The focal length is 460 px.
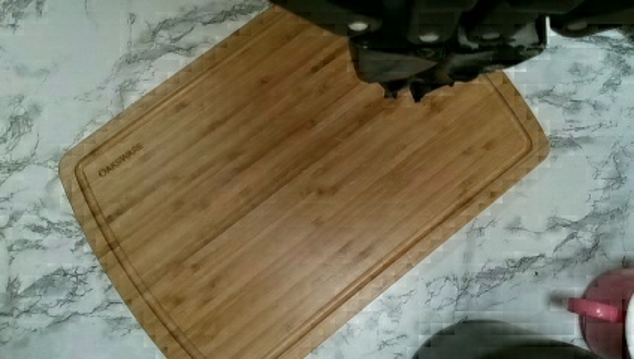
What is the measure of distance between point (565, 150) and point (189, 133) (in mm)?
376

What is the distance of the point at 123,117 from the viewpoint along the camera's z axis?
464mm

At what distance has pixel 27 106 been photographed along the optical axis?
47.6 centimetres

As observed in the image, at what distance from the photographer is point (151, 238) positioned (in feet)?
1.43

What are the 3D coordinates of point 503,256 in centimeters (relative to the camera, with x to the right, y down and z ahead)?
(17.1, 7.8, 44.2)

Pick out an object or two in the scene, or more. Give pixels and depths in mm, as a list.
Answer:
- cutting board [299, 202]: 440 mm

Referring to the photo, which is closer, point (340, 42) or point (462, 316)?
point (462, 316)

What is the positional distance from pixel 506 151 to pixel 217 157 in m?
0.28

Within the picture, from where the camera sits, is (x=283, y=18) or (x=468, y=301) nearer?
(x=468, y=301)

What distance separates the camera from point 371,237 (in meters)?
0.43

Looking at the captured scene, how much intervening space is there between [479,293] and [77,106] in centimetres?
44.2

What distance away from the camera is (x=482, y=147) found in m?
0.45

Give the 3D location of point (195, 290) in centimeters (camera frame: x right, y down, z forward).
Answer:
(-11.9, 10.7, 42.6)

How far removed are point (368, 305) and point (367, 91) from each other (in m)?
0.21

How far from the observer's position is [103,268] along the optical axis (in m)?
0.43

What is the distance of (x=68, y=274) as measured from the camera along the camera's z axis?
437 millimetres

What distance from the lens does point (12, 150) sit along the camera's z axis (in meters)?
0.47
